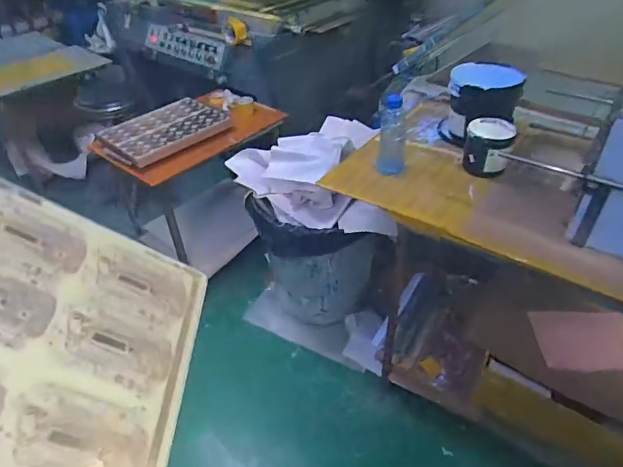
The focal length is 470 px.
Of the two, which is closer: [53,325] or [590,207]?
[53,325]

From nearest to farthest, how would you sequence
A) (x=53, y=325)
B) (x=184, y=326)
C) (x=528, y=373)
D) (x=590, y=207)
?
(x=53, y=325) < (x=184, y=326) < (x=590, y=207) < (x=528, y=373)

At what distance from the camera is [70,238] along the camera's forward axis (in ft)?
1.111

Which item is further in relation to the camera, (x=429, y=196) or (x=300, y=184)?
(x=300, y=184)

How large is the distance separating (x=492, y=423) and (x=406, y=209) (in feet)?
2.369

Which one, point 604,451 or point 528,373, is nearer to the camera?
point 604,451

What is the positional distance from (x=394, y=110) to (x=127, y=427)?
1013 mm

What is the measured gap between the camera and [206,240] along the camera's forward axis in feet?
6.488

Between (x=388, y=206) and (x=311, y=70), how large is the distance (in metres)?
0.936

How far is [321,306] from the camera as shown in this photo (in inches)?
69.93

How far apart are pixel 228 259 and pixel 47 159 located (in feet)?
4.371

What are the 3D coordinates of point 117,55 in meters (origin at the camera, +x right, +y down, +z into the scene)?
(-1.066, -0.981, 2.559)

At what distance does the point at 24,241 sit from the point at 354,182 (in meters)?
1.040

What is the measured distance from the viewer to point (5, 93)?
2.240m

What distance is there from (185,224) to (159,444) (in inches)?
73.95

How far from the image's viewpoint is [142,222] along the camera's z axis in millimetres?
2134

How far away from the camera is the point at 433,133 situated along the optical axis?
138.2cm

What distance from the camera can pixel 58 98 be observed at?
2380 millimetres

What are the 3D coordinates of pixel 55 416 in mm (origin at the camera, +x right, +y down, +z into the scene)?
(-141, 101, 258)

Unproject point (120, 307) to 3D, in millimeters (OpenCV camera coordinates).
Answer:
(-135, 52, 329)

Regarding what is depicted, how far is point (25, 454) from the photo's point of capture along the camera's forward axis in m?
0.237

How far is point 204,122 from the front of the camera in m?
1.769

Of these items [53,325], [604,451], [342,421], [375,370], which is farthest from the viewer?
[375,370]
